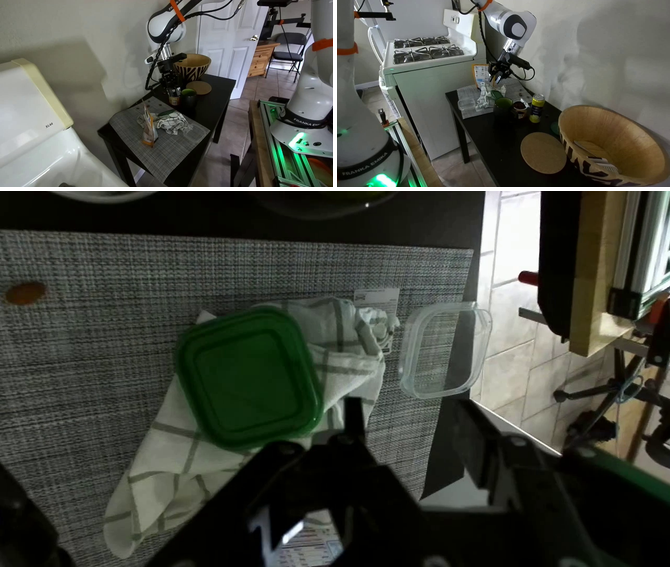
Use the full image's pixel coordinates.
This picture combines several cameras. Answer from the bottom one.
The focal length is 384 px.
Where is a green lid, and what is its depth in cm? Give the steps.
Position in the image: (248, 376)
Edge pixels: (187, 400), (312, 358)
Span in the image = √((312 - 187)² + (400 - 358)²) = 132 px
True span ≈ 7.9 cm
Distance from the camera = focal length · true span / span in the image = 384 · 7.9 / 132 = 23.0 cm
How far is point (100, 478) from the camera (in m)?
0.275
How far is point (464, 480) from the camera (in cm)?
49.1
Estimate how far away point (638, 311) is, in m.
0.486
